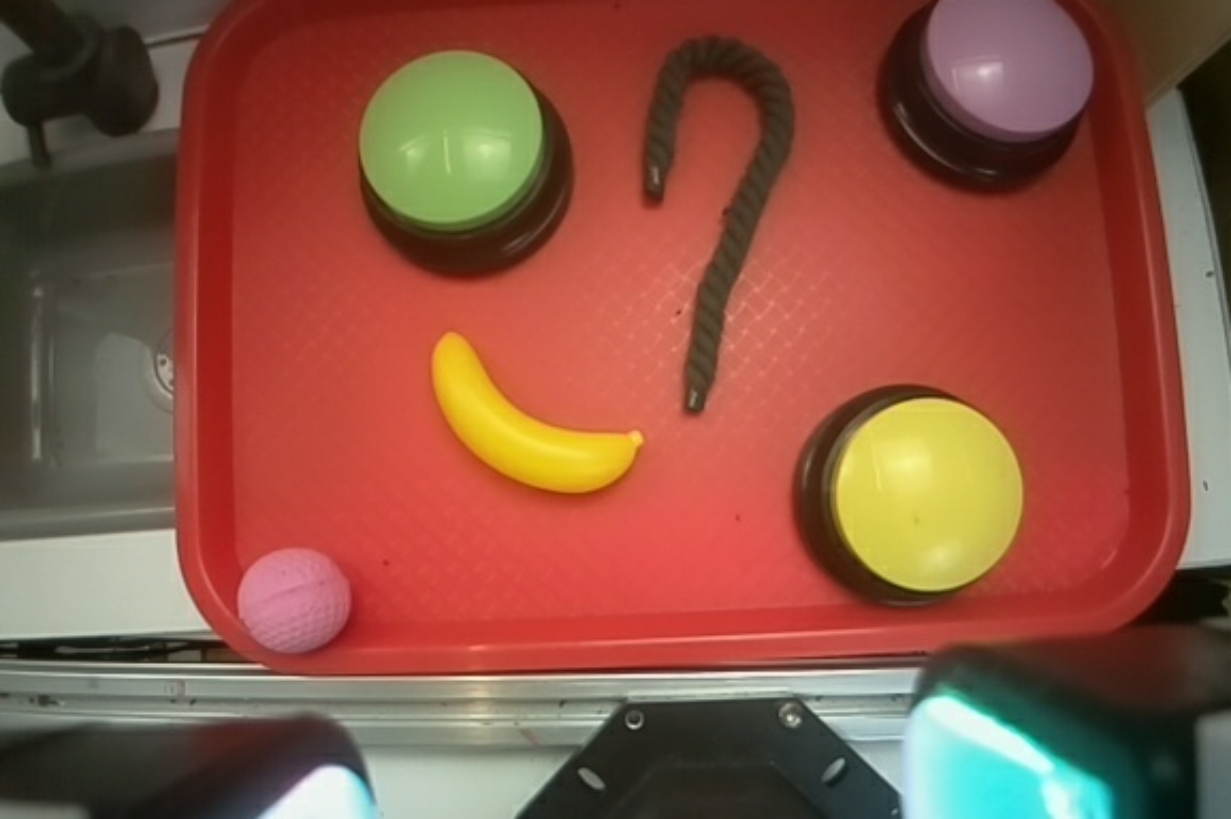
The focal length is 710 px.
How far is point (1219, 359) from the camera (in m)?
0.32
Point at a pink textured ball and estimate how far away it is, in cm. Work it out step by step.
Position in the image: (295, 600)
Edge pixels: (237, 601), (350, 601)
Size in the image = 350 - 237 = 113 px
Physical size ≈ 4.1 cm
Distance = focal length · physical size / size in the image = 710 · 4.1 / 113 = 25.8 cm
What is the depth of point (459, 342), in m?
0.29
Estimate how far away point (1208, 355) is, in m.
0.32
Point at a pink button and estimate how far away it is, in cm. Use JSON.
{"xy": [1003, 58], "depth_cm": 27.6}
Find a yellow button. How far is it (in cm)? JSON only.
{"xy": [922, 495], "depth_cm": 26.1}
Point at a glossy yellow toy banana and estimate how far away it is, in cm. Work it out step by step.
Position in the image: (530, 423)
Edge pixels: (432, 378), (618, 479)
Size in the image = √((618 - 432)² + (479 - 378)²) = 212 px
Physical size ≈ 8.6 cm
Distance = focal length · physical size / size in the image = 710 · 8.6 / 212 = 28.8 cm
